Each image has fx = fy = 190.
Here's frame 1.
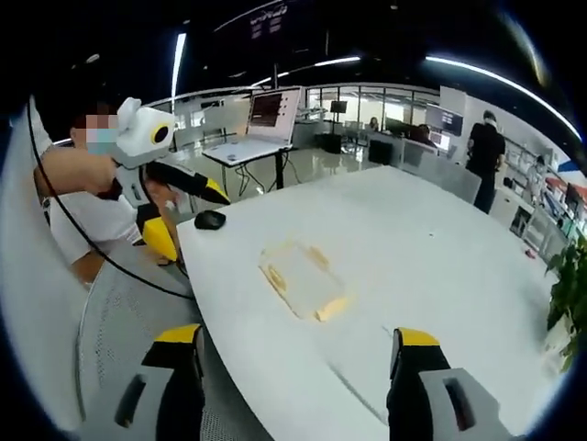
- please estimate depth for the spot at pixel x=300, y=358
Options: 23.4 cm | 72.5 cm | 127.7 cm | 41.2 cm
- 23.4 cm
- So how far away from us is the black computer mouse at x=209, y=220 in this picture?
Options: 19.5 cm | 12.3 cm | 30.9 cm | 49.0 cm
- 49.0 cm
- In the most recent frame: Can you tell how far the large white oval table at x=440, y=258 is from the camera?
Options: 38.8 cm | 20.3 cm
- 38.8 cm
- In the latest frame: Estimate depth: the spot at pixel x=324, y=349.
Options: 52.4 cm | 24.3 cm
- 24.3 cm
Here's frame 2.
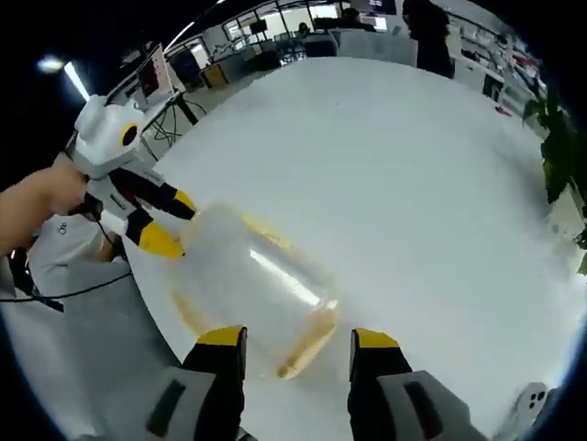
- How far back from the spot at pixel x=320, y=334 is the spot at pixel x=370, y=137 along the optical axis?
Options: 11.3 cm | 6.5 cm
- 11.3 cm
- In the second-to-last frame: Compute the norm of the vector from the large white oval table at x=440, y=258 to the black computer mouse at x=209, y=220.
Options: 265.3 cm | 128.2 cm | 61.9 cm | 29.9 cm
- 61.9 cm
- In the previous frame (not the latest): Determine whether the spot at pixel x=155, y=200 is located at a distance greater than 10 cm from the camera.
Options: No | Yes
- Yes
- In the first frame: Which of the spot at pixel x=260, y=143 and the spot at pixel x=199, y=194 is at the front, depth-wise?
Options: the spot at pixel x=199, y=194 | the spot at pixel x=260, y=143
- the spot at pixel x=199, y=194
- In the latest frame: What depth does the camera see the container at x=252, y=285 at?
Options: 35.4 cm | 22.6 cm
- 22.6 cm
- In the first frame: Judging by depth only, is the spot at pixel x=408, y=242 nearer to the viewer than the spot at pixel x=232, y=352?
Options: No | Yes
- No
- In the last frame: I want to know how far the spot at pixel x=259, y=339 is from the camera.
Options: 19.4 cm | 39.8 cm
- 19.4 cm
